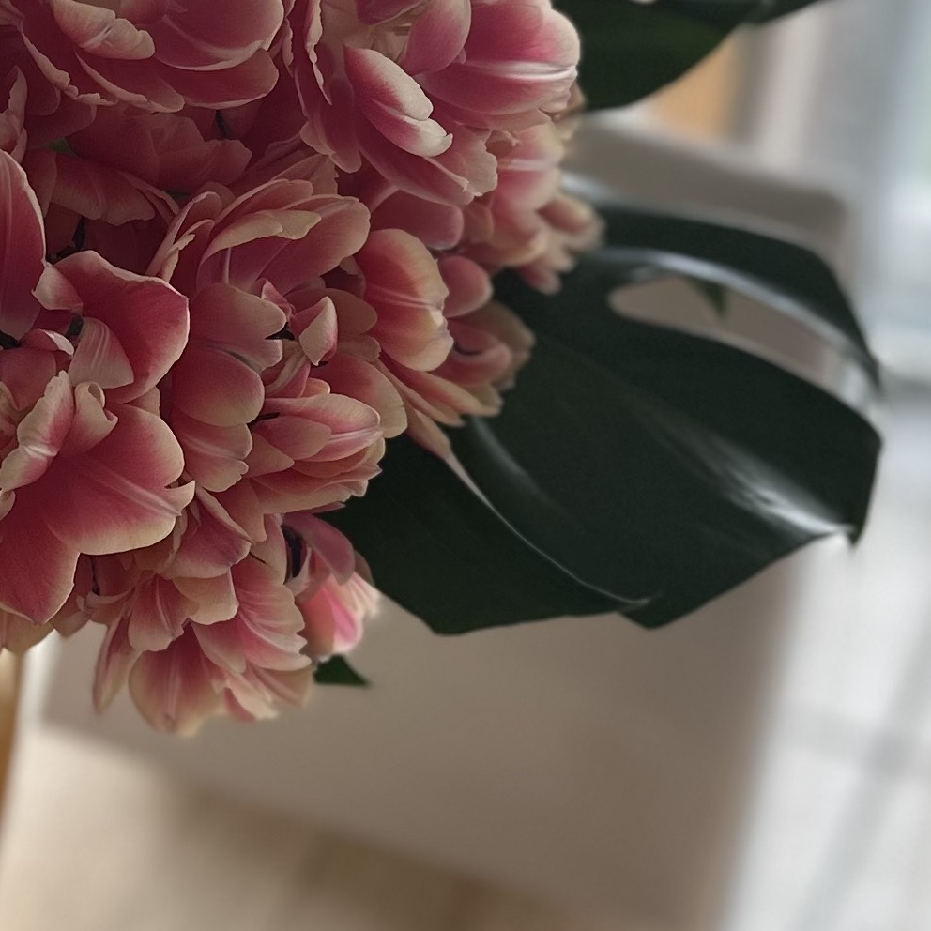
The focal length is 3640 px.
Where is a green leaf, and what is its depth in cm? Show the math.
Location: (627, 445)
Endpoints: (382, 585), (856, 317)
Size in pixels = √((856 - 382)² + (585 - 317)²) = 545 px
True size ≈ 13.2 cm
Depth = focal length × true size / size in pixels = 3640 × 13.2 / 545 = 88.2 cm
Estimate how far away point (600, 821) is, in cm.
130.6
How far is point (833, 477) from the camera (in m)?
0.88
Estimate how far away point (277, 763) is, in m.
1.38
